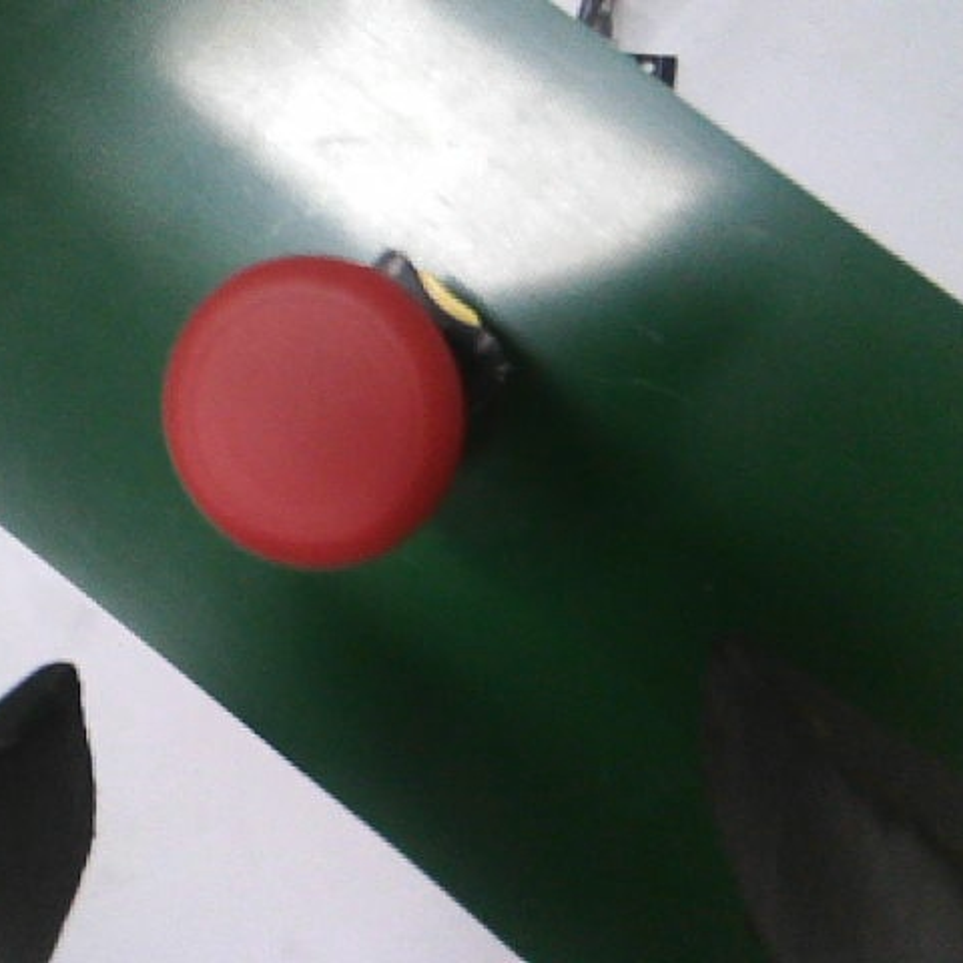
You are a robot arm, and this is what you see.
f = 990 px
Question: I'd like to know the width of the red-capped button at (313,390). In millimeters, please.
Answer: 35 mm

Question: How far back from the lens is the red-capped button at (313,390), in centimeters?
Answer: 11.1 cm

